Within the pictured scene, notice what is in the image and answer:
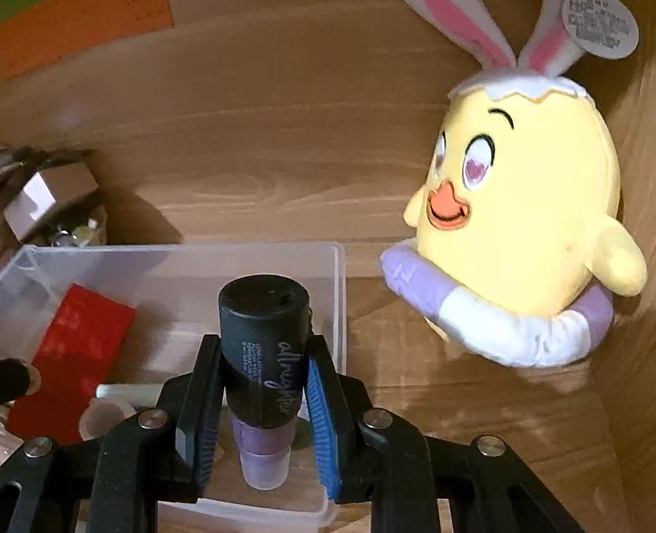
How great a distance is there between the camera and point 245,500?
17.7cm

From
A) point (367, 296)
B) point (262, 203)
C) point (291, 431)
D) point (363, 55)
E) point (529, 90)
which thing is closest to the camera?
point (291, 431)

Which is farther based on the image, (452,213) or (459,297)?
(452,213)

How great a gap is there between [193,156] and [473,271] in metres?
0.250

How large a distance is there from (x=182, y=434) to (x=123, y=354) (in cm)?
22.6

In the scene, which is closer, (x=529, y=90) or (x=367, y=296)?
(x=529, y=90)

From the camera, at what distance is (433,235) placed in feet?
0.723

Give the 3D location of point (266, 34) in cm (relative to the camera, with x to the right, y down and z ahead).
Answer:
(-4.0, -17.6, 24.5)

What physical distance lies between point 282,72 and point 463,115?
0.481 ft

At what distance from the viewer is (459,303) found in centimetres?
18.3

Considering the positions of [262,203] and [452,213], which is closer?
[452,213]

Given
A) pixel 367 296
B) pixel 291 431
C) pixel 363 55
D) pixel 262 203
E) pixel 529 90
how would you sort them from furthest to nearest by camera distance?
pixel 262 203
pixel 367 296
pixel 363 55
pixel 529 90
pixel 291 431

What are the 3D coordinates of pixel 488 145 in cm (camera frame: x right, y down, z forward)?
(8.7, -6.2, 18.0)

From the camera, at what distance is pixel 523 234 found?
173 millimetres

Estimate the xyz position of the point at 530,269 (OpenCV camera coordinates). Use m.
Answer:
(0.105, 0.002, 0.174)

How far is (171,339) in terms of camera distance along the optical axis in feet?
0.882

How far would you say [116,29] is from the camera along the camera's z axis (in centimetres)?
23.1

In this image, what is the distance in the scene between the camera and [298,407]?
0.114m

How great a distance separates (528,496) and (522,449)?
6.82 inches

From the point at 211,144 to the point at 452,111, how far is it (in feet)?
0.661

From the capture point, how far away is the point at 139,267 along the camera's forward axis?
0.802 ft

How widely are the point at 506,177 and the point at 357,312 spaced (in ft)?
0.516

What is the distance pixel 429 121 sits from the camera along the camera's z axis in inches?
11.25
